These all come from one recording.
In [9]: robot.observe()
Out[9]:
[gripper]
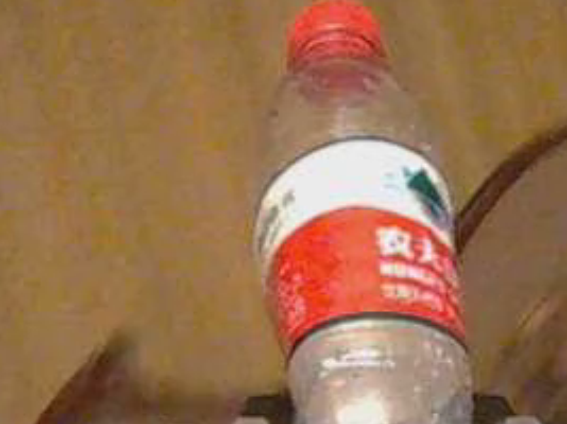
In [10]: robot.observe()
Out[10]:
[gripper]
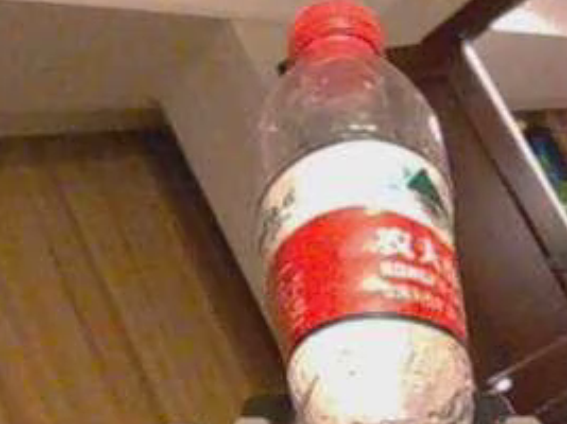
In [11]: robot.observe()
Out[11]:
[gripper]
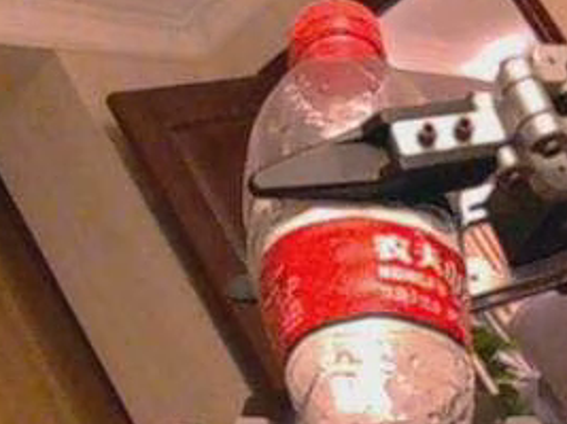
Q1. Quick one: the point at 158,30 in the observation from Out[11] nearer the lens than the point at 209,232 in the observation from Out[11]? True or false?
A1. False

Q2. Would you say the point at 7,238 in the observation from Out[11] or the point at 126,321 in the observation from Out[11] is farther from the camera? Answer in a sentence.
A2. Measured from the camera, the farther of the point at 7,238 in the observation from Out[11] and the point at 126,321 in the observation from Out[11] is the point at 7,238 in the observation from Out[11].

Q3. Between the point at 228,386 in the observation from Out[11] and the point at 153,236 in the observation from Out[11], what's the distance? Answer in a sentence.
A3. A string stretched from the point at 228,386 in the observation from Out[11] to the point at 153,236 in the observation from Out[11] would measure 1.5 ft.

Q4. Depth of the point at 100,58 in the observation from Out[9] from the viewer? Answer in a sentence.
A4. The point at 100,58 in the observation from Out[9] has a depth from the camera of 5.4 ft.

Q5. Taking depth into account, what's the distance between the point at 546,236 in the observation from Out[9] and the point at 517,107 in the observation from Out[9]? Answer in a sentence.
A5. The distance from the point at 546,236 in the observation from Out[9] to the point at 517,107 in the observation from Out[9] is 1.6 ft.

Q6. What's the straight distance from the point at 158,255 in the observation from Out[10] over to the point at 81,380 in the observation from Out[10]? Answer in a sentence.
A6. Measured in 3D, the distance from the point at 158,255 in the observation from Out[10] to the point at 81,380 in the observation from Out[10] is 2.0 ft.

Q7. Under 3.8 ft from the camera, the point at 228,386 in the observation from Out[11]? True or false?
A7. False

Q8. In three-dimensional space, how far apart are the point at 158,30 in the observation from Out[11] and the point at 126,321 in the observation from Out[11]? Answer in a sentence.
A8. A straight line from the point at 158,30 in the observation from Out[11] to the point at 126,321 in the observation from Out[11] would be 3.4 ft long.

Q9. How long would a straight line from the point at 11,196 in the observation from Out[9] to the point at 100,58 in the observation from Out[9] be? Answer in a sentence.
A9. Between the point at 11,196 in the observation from Out[9] and the point at 100,58 in the observation from Out[9], the distance is 1.0 ft.

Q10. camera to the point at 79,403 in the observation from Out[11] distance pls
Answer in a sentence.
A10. The distance between the lens and the point at 79,403 in the observation from Out[11] is 9.1 ft.

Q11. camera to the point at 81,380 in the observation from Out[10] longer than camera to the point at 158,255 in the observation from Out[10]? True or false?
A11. False

